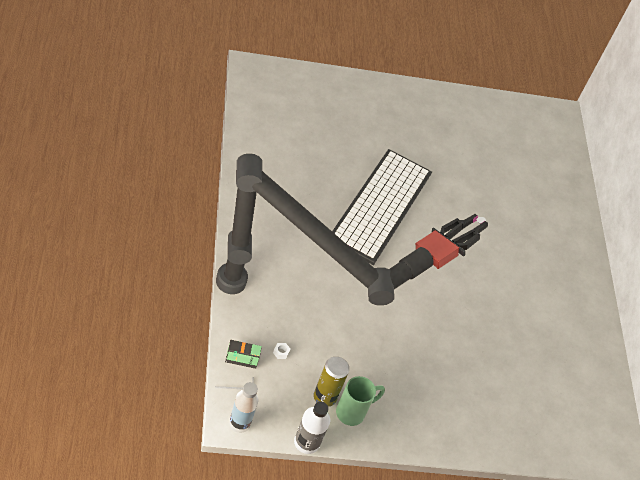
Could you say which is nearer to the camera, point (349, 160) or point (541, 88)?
point (349, 160)

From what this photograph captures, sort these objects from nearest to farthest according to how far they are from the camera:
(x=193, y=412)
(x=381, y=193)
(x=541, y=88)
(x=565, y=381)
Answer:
(x=565, y=381) → (x=381, y=193) → (x=193, y=412) → (x=541, y=88)

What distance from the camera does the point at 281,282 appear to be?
108.18 inches

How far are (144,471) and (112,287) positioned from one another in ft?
2.10

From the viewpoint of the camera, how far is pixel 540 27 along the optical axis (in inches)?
193.69

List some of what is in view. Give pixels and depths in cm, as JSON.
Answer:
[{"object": "can", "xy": [331, 380], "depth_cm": 247.9}, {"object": "mug", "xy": [357, 400], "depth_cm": 258.5}]

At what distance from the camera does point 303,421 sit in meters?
2.42

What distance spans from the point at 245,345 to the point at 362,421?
0.30 meters

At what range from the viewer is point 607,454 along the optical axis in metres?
2.64

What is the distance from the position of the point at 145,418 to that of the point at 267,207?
92.9 cm

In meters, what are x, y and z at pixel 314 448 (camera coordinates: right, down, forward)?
(-0.012, 0.440, 2.477)

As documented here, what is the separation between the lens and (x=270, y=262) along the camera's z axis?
277.6 cm

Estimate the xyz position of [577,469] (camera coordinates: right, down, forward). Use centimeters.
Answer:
(57.2, 50.9, 260.5)

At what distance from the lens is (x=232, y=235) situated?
2566 millimetres

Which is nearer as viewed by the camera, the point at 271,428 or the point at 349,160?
the point at 271,428

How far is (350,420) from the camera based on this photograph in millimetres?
2537

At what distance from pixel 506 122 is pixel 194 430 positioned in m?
1.28

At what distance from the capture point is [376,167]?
3.01m
